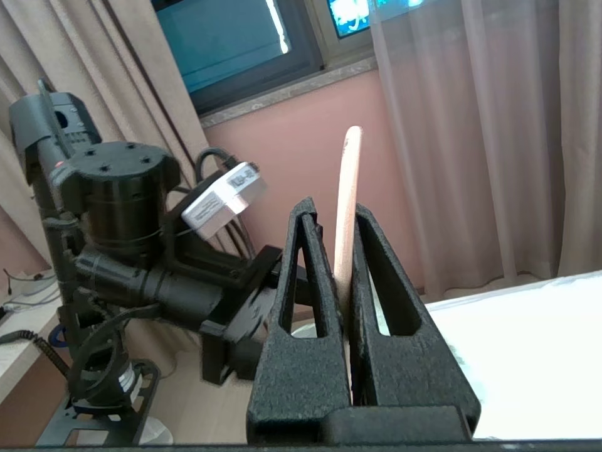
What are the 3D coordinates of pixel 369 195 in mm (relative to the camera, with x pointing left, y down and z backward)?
(-276, -123, -1645)

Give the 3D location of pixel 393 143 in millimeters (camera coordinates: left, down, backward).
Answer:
(-348, -312, -1534)

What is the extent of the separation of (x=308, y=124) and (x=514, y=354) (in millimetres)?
1046

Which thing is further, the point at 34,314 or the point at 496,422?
the point at 34,314

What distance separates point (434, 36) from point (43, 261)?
1762mm

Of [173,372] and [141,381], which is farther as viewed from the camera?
[173,372]

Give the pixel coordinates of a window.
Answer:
[249, 43]

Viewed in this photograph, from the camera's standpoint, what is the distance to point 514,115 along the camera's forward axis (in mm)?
1442

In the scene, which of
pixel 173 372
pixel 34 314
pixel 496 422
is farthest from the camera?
pixel 173 372

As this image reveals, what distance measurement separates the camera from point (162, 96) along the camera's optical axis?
135.8 cm

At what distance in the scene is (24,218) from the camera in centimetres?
158.2

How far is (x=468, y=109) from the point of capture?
142.4 centimetres

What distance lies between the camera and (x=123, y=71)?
4.287 ft

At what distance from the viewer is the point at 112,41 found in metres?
1.26

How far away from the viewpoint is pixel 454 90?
1391 mm

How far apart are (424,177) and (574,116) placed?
20.87 inches

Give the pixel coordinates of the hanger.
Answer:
[347, 208]

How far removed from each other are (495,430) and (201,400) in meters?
1.39

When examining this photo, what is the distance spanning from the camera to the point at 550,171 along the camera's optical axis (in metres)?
1.53
